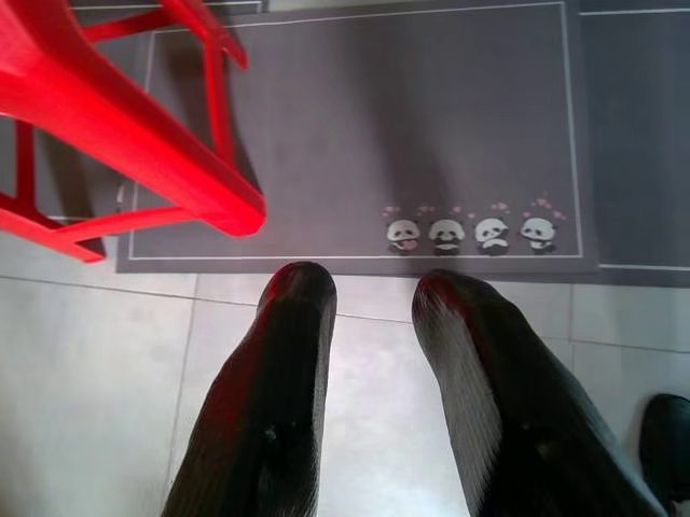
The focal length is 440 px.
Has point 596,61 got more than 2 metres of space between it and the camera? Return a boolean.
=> False
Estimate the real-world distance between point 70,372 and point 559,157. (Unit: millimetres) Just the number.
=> 845
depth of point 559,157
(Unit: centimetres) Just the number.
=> 64
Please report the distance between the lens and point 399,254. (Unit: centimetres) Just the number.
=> 65
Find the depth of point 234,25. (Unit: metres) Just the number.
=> 0.75
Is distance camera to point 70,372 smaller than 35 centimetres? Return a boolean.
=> False
